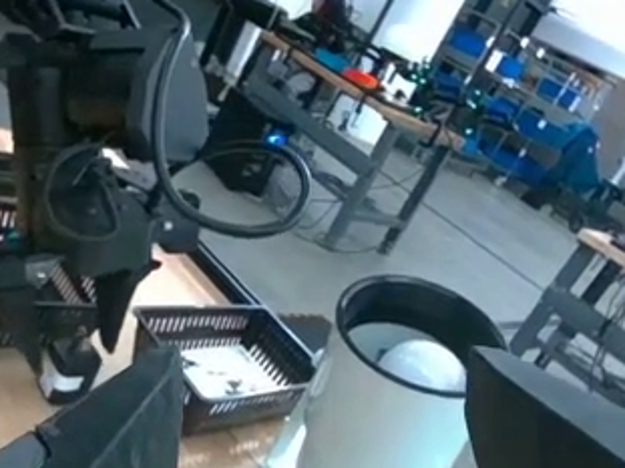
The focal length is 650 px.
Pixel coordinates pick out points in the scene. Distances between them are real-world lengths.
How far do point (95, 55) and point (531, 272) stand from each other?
472.0 centimetres

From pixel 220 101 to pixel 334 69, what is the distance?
686mm

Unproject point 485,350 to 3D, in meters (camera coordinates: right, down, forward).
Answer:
(0.027, 0.019, 0.105)

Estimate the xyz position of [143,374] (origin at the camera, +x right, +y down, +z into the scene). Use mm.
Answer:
(-24, 20, 91)

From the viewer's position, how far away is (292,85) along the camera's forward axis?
4.109 meters

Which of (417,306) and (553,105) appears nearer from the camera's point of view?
(417,306)

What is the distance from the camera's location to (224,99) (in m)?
3.805

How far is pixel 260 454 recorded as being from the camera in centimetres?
51.9

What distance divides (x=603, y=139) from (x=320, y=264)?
2.711 metres

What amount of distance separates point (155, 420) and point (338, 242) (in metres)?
3.642

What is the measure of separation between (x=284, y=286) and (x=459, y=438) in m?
2.606

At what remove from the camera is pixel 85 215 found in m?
0.399

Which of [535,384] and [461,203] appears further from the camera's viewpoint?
[461,203]

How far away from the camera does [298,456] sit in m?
0.464

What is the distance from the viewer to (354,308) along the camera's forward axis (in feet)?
1.363

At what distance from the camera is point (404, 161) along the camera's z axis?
13.919 feet

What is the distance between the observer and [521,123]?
5.183 metres

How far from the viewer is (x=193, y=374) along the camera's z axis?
1.757 feet

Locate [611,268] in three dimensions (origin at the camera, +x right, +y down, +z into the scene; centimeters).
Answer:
(136.6, 16.1, 306.8)

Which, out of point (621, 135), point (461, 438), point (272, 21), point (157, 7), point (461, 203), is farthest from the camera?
point (461, 203)

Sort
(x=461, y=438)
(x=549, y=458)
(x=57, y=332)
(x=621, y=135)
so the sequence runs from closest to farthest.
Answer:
(x=549, y=458) → (x=461, y=438) → (x=57, y=332) → (x=621, y=135)

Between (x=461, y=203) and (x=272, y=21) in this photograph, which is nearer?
(x=272, y=21)

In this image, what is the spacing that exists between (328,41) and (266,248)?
5.150 feet
